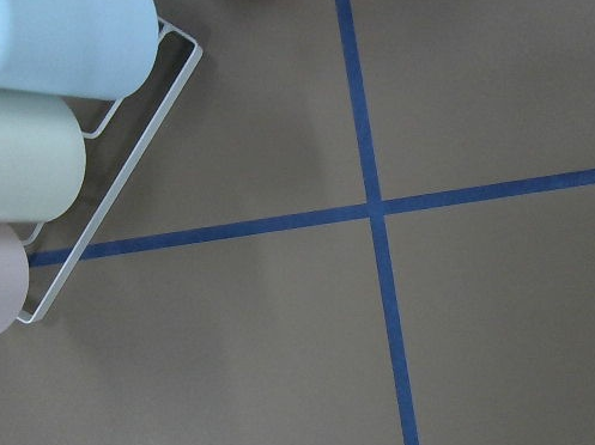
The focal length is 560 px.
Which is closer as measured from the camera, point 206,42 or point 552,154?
point 552,154

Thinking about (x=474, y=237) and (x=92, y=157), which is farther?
(x=92, y=157)

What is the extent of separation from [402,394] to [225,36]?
269 mm

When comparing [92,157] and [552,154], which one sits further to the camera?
[92,157]

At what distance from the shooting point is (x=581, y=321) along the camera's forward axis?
357 millimetres

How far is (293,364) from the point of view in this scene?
377 mm

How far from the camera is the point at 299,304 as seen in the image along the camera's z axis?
0.38m

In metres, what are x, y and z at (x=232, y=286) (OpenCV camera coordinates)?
(-0.044, 0.044, 0.382)

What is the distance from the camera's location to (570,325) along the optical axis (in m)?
0.36

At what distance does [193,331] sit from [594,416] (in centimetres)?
27.5

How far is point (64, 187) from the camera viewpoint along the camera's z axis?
295 millimetres

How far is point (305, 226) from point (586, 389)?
21.4cm

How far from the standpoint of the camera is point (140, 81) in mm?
301

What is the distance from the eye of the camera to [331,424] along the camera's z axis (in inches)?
14.74

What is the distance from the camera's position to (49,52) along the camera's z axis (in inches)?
9.93

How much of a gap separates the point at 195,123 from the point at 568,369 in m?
0.30

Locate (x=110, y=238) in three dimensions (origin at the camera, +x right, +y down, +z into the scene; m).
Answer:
(-0.129, 0.011, 0.391)

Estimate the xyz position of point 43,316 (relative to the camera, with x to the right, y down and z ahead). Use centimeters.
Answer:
(-17.9, 6.6, 39.6)

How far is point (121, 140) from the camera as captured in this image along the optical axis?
15.26 inches

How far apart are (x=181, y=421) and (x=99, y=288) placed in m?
0.11

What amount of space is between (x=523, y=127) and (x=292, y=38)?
163 millimetres
